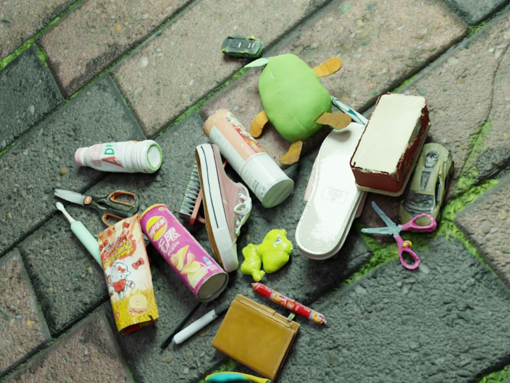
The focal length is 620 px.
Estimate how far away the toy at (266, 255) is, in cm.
112.0
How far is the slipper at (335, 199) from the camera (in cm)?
109.5
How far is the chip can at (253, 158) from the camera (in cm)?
118.5
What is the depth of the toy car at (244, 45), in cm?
129.9
